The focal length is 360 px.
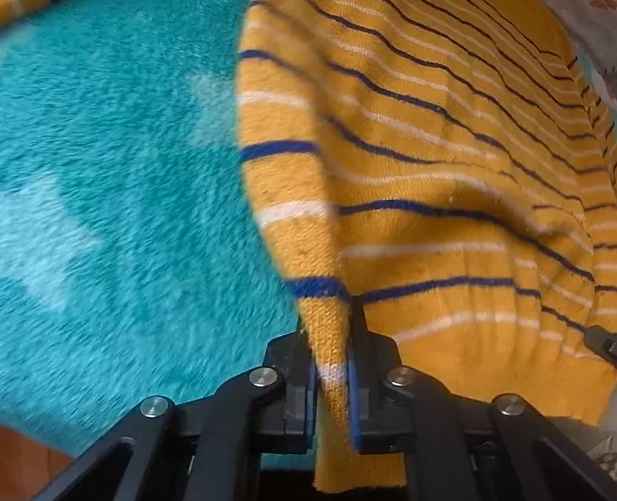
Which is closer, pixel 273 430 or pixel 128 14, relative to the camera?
pixel 273 430

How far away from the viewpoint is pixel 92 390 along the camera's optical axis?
0.352 feet

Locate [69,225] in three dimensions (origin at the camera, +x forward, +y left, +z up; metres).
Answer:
(0.114, 0.092, 0.007)

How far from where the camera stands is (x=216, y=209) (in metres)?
0.14

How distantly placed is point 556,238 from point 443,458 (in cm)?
21.8

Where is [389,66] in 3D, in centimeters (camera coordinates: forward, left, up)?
(18.1, -4.6, 10.6)

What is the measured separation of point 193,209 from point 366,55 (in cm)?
12.5

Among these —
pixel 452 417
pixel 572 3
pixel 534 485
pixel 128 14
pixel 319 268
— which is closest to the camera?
pixel 534 485

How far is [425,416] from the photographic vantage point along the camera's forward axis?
0.07m

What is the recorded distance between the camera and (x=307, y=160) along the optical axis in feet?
0.39

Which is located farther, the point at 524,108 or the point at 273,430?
the point at 524,108

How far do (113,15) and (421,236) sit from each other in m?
0.19

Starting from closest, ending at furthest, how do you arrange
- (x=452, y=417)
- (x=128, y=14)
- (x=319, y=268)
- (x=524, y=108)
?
(x=452, y=417) → (x=319, y=268) → (x=128, y=14) → (x=524, y=108)

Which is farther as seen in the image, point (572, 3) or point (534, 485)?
point (572, 3)

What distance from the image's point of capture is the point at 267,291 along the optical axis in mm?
142

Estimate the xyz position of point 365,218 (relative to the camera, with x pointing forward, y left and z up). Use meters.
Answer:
(0.143, -0.023, 0.013)

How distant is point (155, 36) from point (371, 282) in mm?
153

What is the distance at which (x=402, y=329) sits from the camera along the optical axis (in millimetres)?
145

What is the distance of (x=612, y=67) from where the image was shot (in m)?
0.38

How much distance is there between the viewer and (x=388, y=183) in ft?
0.51

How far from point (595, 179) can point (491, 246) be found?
0.732 feet

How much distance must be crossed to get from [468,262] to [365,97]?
0.326 feet

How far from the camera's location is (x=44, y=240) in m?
0.11
